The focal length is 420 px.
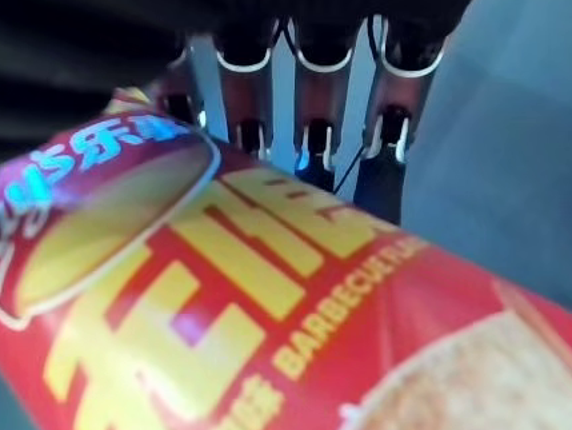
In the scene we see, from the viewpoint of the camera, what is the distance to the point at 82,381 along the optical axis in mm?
68

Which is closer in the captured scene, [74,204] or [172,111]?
[74,204]

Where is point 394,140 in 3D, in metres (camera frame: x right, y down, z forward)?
(0.031, -0.021, 0.121)

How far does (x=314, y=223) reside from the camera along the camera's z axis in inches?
3.01

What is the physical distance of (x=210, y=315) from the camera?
2.51 inches

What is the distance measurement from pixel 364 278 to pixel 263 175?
34 millimetres

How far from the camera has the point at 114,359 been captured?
65mm

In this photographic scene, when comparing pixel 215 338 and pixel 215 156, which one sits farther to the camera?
pixel 215 156

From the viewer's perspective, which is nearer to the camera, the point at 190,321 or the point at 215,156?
the point at 190,321

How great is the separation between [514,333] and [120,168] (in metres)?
0.077

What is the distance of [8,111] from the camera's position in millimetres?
55

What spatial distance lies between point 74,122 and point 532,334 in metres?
0.074

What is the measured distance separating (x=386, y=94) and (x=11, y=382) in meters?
0.107

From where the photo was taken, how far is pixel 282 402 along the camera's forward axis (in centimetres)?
5.4

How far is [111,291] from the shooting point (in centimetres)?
7.1

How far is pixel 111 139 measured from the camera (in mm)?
93

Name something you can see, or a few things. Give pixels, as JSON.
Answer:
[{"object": "red chip can", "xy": [343, 394]}]

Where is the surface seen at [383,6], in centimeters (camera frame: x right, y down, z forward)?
(1.6, -3.5, 7.3)
